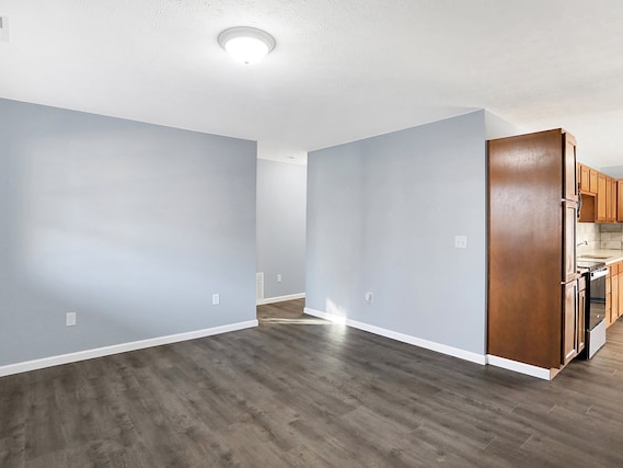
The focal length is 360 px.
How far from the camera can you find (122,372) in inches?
129

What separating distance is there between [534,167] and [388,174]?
1.59m

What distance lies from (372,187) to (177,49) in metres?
2.87

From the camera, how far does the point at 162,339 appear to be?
160 inches

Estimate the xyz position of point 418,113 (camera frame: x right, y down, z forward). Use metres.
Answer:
(1.08, -1.22, 3.60)

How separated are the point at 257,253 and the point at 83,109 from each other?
3.25 metres

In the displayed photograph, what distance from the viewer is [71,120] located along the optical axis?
3.53 metres

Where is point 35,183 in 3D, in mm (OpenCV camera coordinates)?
(-2617, -478, 3350)

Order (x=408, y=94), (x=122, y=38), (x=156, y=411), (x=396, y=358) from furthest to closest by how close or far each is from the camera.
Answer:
(x=396, y=358), (x=408, y=94), (x=156, y=411), (x=122, y=38)

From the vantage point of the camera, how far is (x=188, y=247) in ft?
14.1

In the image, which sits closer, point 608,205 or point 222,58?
point 222,58

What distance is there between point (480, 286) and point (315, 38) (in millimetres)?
2725

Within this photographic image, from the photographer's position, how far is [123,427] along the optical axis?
2375 millimetres

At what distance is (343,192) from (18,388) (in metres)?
4.01

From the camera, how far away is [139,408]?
2633mm

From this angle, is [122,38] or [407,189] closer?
[122,38]

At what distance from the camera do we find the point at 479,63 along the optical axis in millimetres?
2501

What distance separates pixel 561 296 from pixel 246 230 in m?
3.52

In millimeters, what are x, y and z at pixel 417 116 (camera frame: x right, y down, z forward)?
(1104, -1219, 3708)

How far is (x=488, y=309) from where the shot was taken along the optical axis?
11.5 ft

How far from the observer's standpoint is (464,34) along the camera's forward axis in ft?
7.00

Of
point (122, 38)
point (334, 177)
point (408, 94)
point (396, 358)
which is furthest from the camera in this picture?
point (334, 177)

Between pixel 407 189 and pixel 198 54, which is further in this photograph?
pixel 407 189
